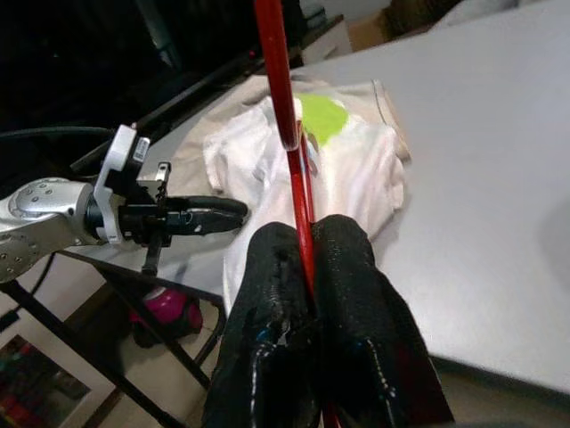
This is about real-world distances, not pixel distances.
How far would I have to move to get from pixel x=44, y=399 to pixel x=470, y=236 in a straight line?
I'd say 128 cm.
Give me the direct distance from pixel x=562, y=127 to pixel x=410, y=277.
Straight line: 24 cm.
What is the direct line distance between pixel x=124, y=387 and pixel x=436, y=152?
Somewhere around 87 cm.
Let me know the depth of pixel x=562, y=127.
Pixel x=562, y=127 sits about 34 cm away.
Is pixel x=44, y=399 in front of pixel x=449, y=150, as seen from the camera? Yes or no?
no
If I'm looking through this camera, how far away is pixel x=470, y=236?
Pixel x=470, y=236 sits about 26 cm away.
Quick sanity check: pixel x=124, y=387 more than 150 cm out from the camera? Yes or no?
no
Estimate the depth separation of pixel x=436, y=152 relative to pixel x=410, y=277.
Something like 12 cm.
